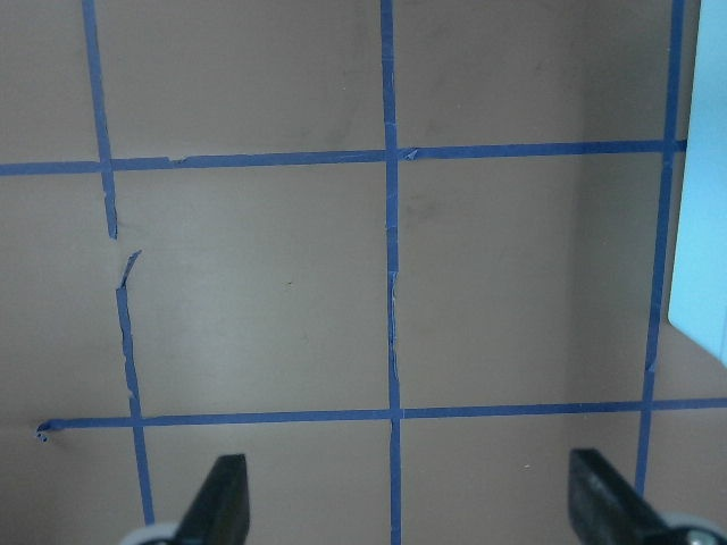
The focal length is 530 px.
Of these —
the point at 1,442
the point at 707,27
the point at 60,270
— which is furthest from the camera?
the point at 1,442

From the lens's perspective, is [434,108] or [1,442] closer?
[434,108]

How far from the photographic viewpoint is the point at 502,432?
512mm

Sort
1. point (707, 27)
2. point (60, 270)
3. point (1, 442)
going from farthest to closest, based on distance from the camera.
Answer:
1. point (1, 442)
2. point (60, 270)
3. point (707, 27)

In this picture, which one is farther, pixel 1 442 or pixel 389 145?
pixel 1 442

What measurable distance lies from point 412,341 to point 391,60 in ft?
0.816

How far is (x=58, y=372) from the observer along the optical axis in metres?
0.495

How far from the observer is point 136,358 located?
493mm

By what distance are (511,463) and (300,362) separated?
23.2cm

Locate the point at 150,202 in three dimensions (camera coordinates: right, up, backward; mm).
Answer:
(-194, 58, -462)

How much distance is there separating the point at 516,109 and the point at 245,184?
0.242 m

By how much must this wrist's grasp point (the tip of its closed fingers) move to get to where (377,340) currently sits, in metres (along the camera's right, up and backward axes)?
(-0.004, -0.007, -0.331)

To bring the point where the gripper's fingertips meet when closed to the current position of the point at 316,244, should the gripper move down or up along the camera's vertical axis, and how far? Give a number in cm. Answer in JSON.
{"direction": "up", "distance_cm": 8.2}

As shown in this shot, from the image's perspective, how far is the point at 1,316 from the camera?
1.584ft

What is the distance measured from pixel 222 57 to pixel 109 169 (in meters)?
0.138

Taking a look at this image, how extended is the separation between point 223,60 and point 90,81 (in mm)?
114

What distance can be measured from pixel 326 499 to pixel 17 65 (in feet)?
1.584

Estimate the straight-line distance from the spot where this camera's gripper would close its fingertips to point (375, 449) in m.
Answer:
0.374

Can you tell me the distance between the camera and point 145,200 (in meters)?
0.462

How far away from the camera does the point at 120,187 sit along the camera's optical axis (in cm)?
45.9

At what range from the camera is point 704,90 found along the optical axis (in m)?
0.427

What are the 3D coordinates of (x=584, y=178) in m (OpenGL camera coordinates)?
(0.188, 0.079, -0.461)

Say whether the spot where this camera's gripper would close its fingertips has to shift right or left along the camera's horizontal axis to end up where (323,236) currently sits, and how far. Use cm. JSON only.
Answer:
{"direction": "left", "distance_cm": 5.3}

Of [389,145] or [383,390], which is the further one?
[383,390]

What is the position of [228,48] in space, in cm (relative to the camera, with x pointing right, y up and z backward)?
(-11.8, 18.4, -43.6)

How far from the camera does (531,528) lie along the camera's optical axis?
535mm

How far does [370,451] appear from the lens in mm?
515
